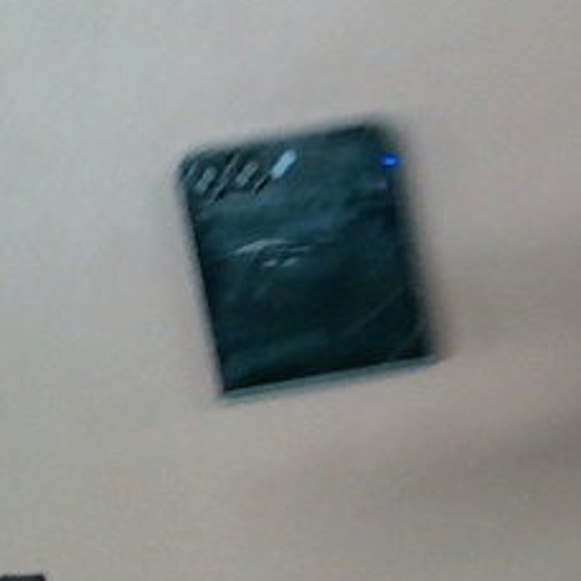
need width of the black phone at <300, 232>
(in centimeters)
7.1cm

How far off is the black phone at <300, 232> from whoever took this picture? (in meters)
0.327m

